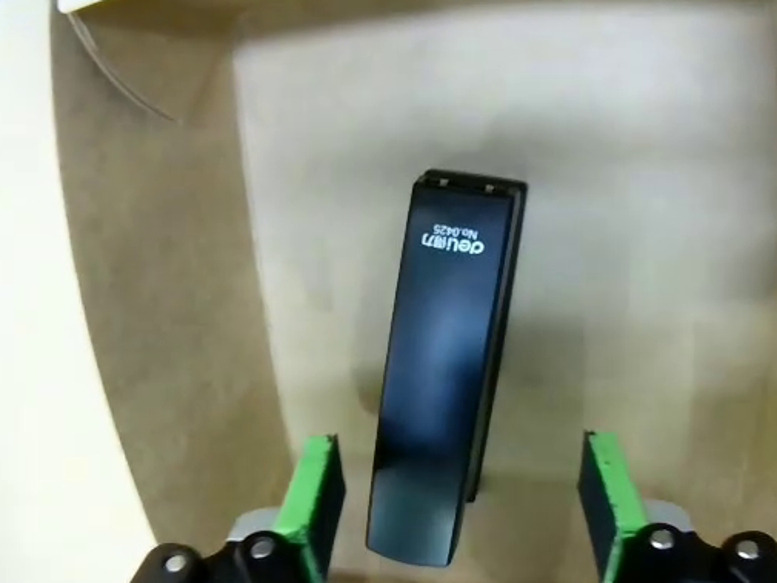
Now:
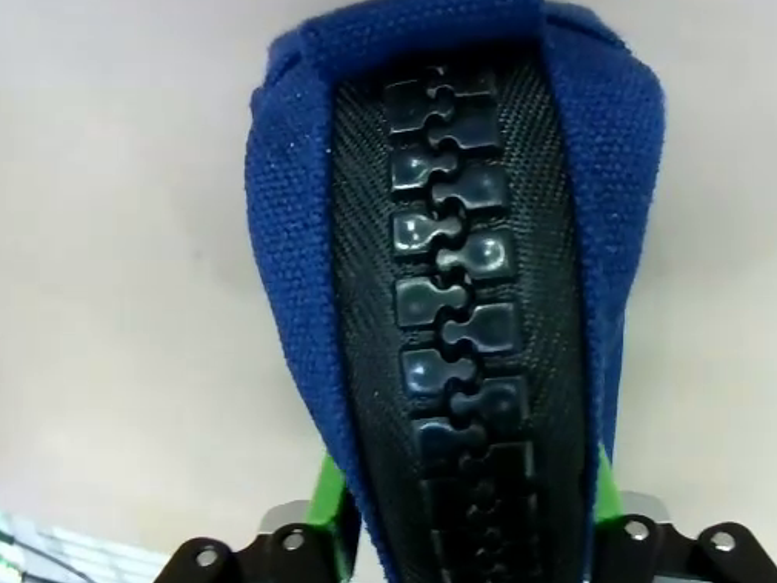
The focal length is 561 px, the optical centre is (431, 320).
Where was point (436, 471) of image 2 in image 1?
moved
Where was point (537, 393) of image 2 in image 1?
moved
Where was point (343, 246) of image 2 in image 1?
moved
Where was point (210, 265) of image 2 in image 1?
out of view
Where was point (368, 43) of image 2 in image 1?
moved
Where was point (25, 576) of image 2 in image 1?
out of view
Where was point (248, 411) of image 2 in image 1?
out of view
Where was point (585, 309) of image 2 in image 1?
moved
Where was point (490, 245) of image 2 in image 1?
moved
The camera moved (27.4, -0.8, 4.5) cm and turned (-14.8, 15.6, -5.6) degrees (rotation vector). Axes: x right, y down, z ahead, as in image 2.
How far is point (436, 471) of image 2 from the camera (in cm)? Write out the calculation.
Match in image 1: it moved, so can't triangulate
Estimated depth ≈ 7.1 cm
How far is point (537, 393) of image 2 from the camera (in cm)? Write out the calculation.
Match in image 1: it moved, so can't triangulate
Estimated depth ≈ 6.8 cm
